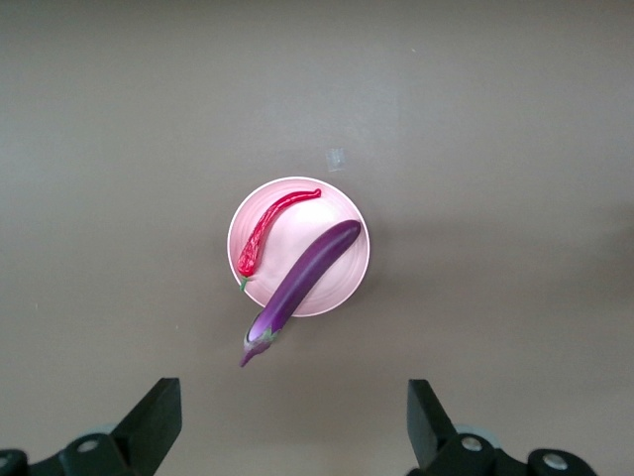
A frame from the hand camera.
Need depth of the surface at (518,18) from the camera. 48.5 centimetres.
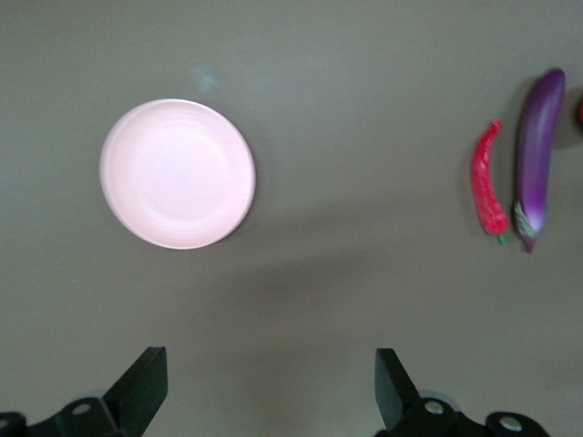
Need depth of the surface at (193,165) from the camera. 47.8 centimetres.
